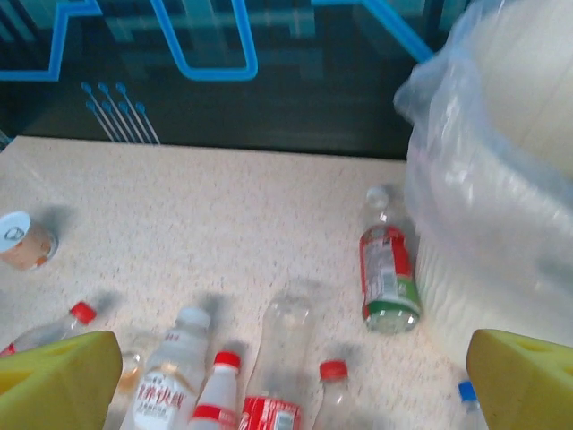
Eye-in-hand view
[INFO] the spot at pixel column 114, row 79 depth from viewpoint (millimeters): 588
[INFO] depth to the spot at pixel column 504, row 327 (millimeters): 272
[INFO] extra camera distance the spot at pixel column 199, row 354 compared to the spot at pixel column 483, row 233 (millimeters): 191
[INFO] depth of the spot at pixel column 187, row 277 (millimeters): 508
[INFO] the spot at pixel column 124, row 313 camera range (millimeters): 489
